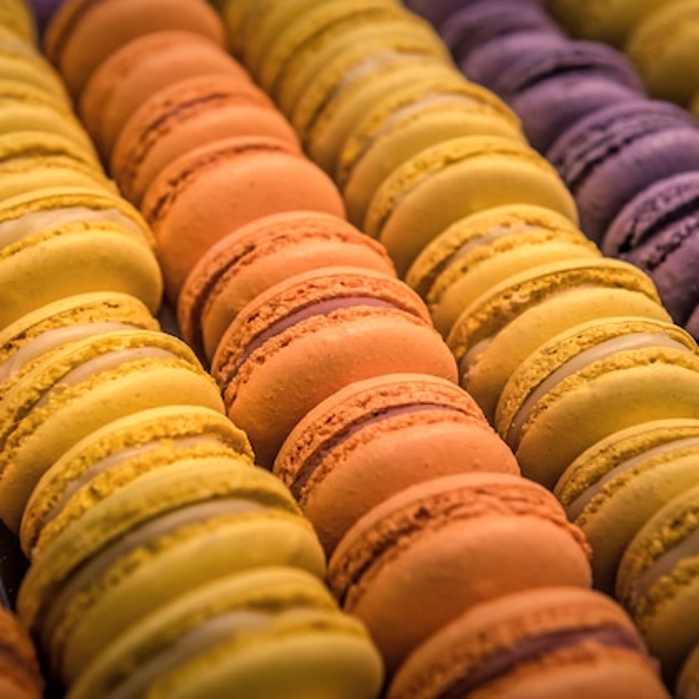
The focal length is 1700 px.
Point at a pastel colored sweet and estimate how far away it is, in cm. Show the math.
Position in the image: (158, 554)
Opposite edges: (20, 617), (288, 494)
Span in the image = sqrt((288 - 20)^2 + (617 - 494)^2) = 295 px
Real span: about 4.8 cm
Distance = focal length * real span / span in the image = 1700 * 4.8 / 295 = 27.7 cm
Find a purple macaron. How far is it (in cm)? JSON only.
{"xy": [694, 233], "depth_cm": 35.6}
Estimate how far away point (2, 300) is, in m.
0.323
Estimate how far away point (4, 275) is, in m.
0.321
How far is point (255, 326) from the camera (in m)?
0.323
